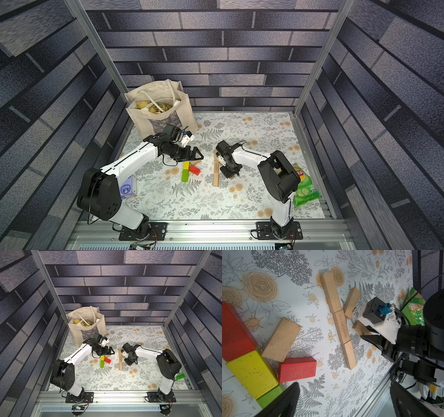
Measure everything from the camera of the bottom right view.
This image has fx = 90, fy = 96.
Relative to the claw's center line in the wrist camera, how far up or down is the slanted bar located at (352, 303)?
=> 44 mm up
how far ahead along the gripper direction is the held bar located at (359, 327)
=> 179 mm
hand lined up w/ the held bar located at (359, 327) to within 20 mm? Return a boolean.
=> false
